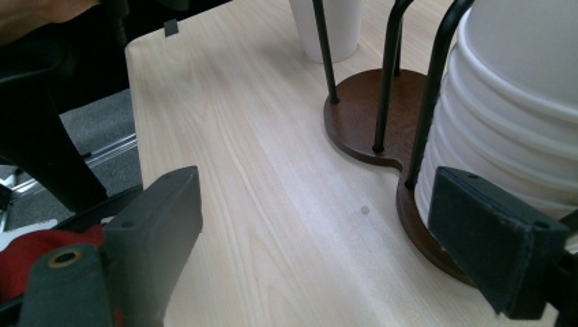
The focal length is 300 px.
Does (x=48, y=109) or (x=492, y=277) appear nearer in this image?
(x=492, y=277)

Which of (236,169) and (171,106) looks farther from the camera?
(171,106)

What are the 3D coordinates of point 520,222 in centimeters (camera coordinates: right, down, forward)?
(5.1, 1.3, 6.4)

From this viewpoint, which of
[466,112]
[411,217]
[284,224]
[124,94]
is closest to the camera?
[466,112]

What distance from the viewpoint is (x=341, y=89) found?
0.273m

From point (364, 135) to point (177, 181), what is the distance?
0.578 ft

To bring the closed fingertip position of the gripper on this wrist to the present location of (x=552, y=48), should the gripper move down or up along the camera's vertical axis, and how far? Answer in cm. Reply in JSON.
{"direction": "up", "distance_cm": 3.7}

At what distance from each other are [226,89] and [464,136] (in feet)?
0.847

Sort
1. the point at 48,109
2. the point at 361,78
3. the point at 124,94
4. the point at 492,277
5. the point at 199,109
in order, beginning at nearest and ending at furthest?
the point at 492,277
the point at 361,78
the point at 199,109
the point at 48,109
the point at 124,94

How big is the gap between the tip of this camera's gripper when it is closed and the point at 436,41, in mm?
84

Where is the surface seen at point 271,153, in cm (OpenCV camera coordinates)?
(-1.4, -0.8, 25.7)

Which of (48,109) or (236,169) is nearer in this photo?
(236,169)

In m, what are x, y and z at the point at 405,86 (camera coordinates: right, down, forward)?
(0.103, -0.067, 0.259)

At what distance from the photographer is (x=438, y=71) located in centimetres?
13.5

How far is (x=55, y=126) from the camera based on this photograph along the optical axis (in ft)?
1.247

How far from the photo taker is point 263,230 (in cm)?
21.4

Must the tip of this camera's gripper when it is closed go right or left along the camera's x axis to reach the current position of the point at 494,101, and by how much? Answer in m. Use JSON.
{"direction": "right", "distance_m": 0.060}

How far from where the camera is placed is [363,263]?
188mm

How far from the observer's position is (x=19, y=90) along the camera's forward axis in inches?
12.48

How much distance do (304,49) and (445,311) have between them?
0.274m

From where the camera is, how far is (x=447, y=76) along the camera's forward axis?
0.426 feet

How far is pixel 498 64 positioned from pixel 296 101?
209mm

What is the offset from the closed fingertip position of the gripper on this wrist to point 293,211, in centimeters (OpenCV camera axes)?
(-0.5, 3.0, 10.6)

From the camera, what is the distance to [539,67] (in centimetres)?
8.2

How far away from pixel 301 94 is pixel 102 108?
4.978 ft

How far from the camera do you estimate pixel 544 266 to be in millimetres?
63
